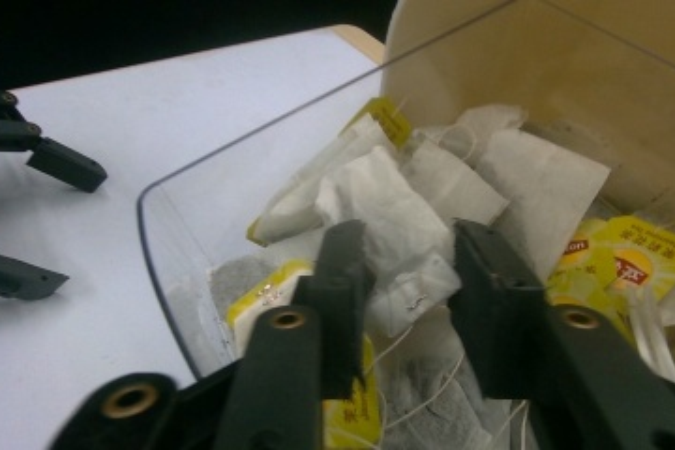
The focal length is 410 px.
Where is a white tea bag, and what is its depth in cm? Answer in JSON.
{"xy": [548, 180], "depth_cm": 13.2}
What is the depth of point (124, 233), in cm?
26.7
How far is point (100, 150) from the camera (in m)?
0.311
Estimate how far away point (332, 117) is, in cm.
38.5
